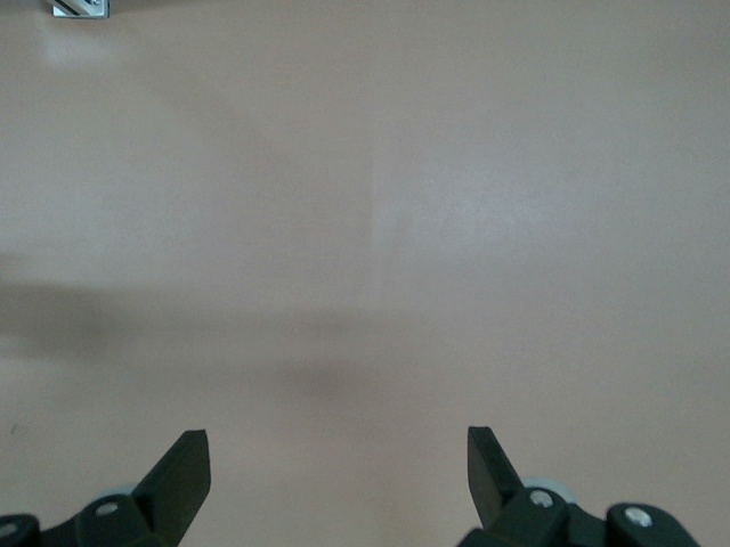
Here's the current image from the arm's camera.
Along the camera's viewing axis, pixel column 21, row 193 is 0.696 meters out.
Along the camera's viewing axis, pixel column 29, row 74 is 0.685 meters out.
Pixel column 707, row 18 has a depth from the camera of 0.598 meters.
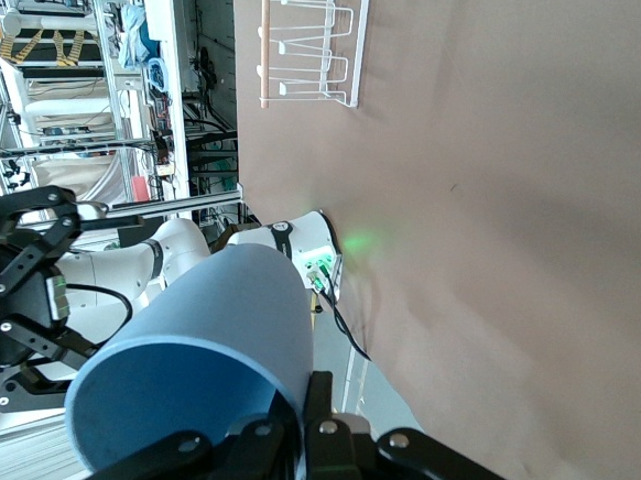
Along the camera's viewing axis, pixel column 501, row 232 is 0.613 meters out.
Along the camera's viewing axis, pixel column 270, row 173 is 1.401 meters out.
Pixel column 525, row 404 has a depth from the camera of 0.636 meters.
